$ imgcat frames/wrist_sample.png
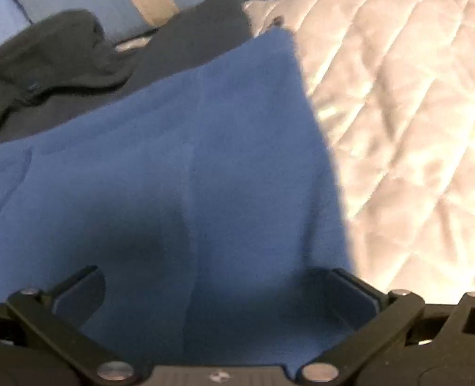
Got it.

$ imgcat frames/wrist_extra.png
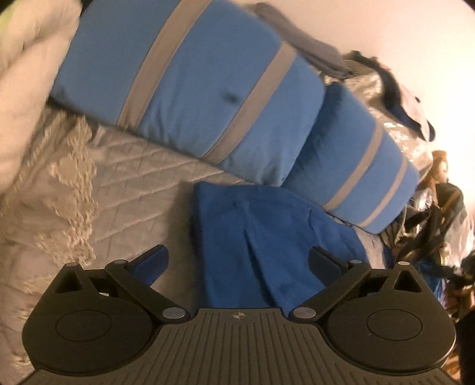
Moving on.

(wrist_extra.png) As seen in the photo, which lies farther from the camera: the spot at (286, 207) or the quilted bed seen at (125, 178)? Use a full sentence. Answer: Between the quilted bed seen at (125, 178) and the spot at (286, 207), the one that lies farther from the camera is the spot at (286, 207).
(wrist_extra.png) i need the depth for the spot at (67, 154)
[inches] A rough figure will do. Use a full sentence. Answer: The range from the camera to the spot at (67, 154) is 11 inches.
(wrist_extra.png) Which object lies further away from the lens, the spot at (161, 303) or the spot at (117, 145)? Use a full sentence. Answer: Out of the spot at (161, 303) and the spot at (117, 145), the one further from the camera is the spot at (117, 145).
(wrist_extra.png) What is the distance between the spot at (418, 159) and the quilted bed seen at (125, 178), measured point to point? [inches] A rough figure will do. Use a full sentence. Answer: Measured in 3D, the distance from the spot at (418, 159) to the quilted bed seen at (125, 178) is 43 inches.
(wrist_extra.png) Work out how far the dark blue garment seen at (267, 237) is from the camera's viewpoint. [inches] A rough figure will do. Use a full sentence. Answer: Seen from the camera, the dark blue garment seen at (267, 237) lies at a depth of 15 inches.
